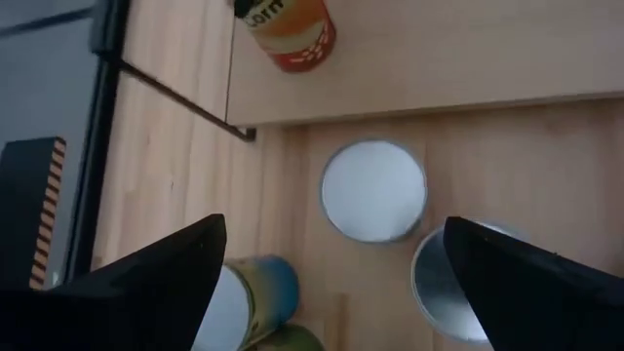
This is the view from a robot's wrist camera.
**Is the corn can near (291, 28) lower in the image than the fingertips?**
no

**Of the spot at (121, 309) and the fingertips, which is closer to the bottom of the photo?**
the spot at (121, 309)

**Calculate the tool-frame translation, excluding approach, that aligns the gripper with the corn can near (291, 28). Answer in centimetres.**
2.7 cm left, then 7.9 cm up

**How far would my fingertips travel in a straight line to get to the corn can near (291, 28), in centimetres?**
17.2 cm

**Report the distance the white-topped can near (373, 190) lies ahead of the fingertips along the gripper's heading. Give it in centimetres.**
8.4 cm

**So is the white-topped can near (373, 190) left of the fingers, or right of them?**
right

